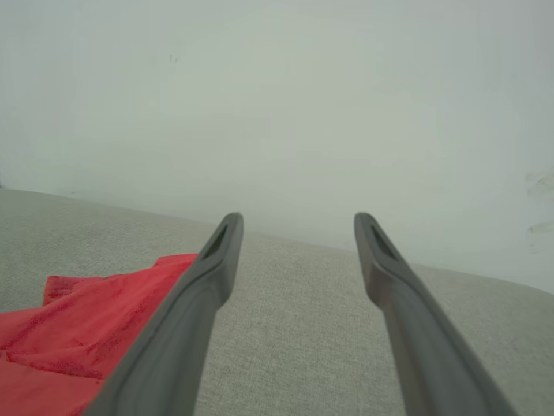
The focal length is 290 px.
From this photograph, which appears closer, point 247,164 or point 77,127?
point 247,164

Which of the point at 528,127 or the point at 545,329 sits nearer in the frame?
the point at 545,329

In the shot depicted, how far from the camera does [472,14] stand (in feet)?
1.351

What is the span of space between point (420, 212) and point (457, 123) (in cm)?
18.0

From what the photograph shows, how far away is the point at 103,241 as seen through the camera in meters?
0.397

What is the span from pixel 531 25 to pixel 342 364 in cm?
56.5

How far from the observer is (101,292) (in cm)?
28.0

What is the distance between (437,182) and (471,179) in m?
0.060

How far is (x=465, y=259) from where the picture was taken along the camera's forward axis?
564 millimetres

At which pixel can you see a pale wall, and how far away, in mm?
[331,86], 512 mm

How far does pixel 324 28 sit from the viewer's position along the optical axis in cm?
48.0

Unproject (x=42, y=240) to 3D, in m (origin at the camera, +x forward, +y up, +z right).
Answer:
(0.392, -0.043, -0.318)

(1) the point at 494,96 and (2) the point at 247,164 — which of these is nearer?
(1) the point at 494,96

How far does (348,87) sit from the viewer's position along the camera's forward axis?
50.5 cm

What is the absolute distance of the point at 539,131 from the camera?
0.443m

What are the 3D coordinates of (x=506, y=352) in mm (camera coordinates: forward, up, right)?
(262, -146, 232)

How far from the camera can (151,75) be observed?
23.86 inches

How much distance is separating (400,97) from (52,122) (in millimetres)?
827
